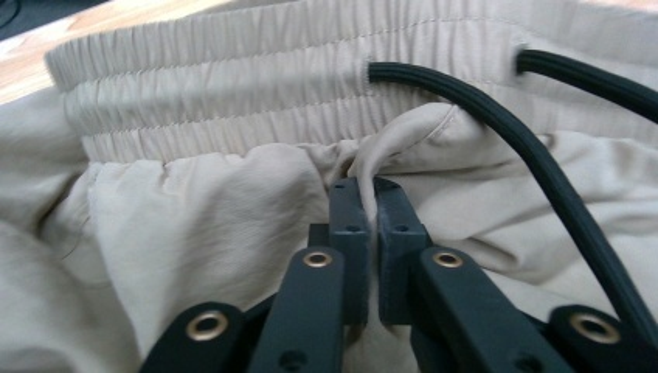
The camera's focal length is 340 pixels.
From where the camera stands, is point 211,153 or point 169,274 closer? I'd say point 169,274.
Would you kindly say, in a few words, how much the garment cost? The photo can't show that.
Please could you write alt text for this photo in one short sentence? A black gripper pinches the fabric of a beige garment with an elastic waistband and dark drawstring.
Estimate the distance from the camera to point 263,69. Give it in millimetres. 142mm.
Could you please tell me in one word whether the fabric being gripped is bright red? Beige.
Camera-to-elastic waistband located at 233,100 range? Give it in millimetres. I'd say 142mm.
